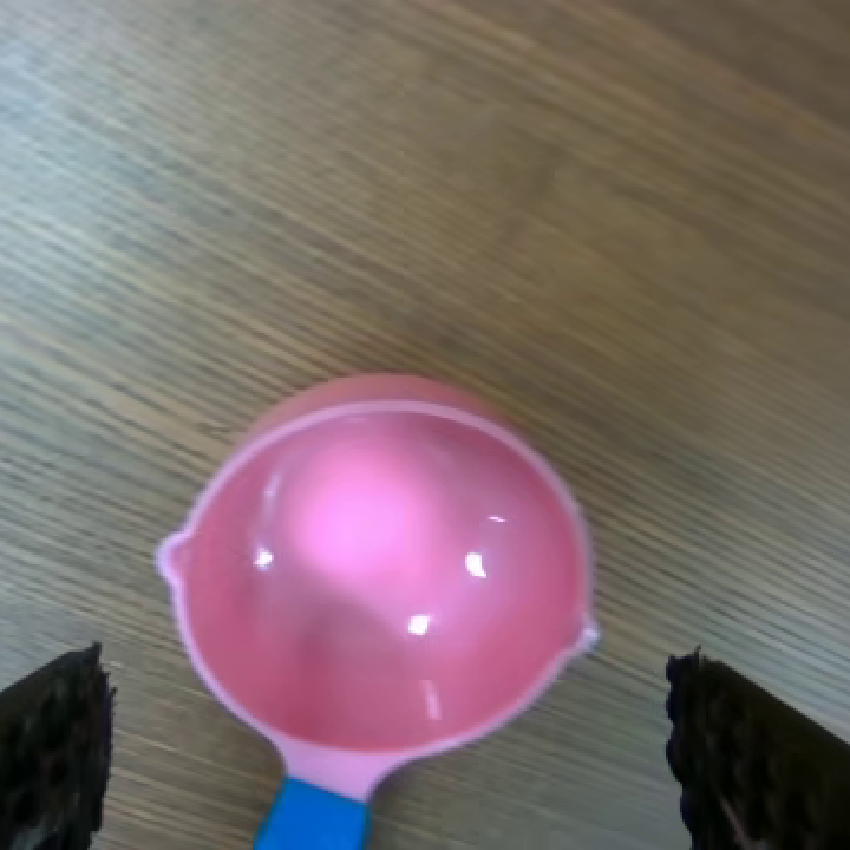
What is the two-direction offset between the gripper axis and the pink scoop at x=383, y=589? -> 0.4 centimetres to the left, then 3.5 centimetres down
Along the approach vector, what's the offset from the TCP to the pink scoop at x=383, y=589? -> 6.7 centimetres
